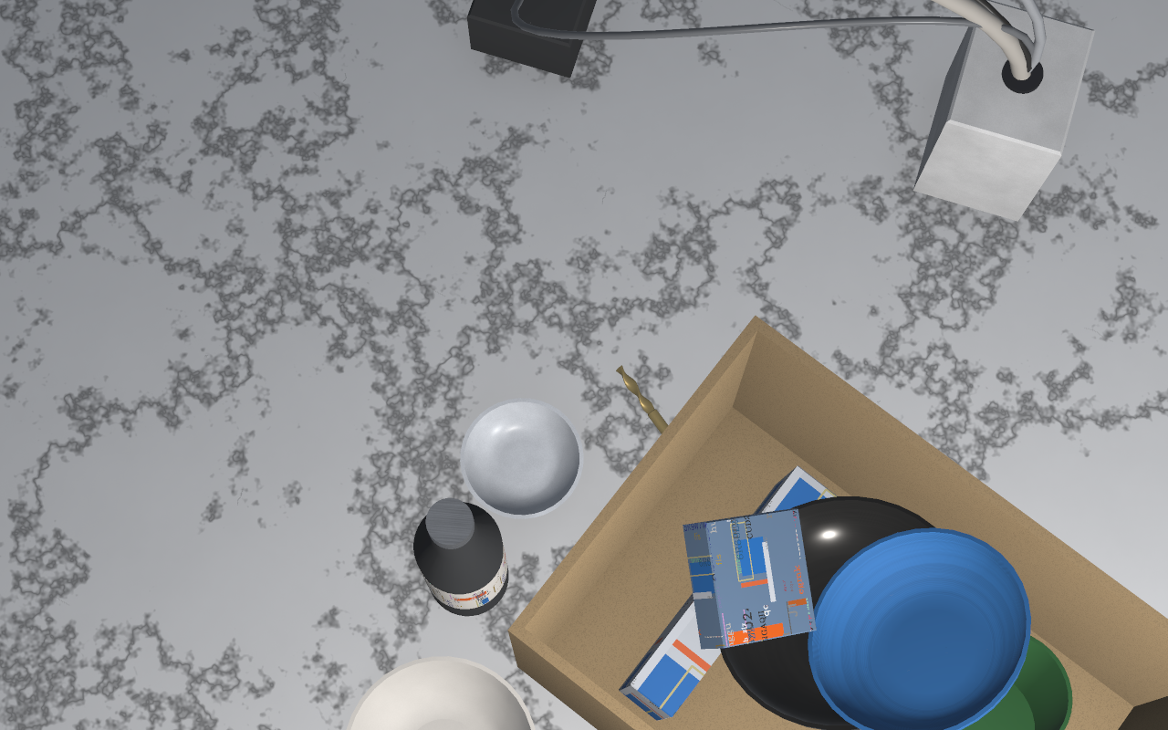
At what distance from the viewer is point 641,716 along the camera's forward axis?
1.46 meters

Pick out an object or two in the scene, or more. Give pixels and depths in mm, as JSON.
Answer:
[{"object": "bottle", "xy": [462, 557], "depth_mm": 1310}]

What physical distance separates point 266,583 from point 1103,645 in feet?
1.98

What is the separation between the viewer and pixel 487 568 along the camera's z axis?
1342 mm

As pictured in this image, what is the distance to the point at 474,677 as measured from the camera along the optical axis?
56.75 inches

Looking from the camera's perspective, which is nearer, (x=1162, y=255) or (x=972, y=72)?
(x=972, y=72)

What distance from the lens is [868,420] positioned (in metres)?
1.31

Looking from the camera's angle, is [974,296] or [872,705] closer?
[872,705]

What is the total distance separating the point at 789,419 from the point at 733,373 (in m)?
0.10

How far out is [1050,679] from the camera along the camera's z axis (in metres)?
1.40

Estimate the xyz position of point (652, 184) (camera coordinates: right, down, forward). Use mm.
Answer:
(54, -140, 1566)

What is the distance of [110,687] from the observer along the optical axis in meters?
1.47

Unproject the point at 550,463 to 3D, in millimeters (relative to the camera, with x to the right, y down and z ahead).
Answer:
(-25, 73, 1507)

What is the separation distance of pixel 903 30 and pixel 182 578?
705 millimetres

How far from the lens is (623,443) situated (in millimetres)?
1515

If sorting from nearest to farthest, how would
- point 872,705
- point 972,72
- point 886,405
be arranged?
point 872,705 < point 972,72 < point 886,405

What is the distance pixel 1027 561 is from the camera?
1336mm

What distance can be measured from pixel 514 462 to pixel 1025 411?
1.274 feet
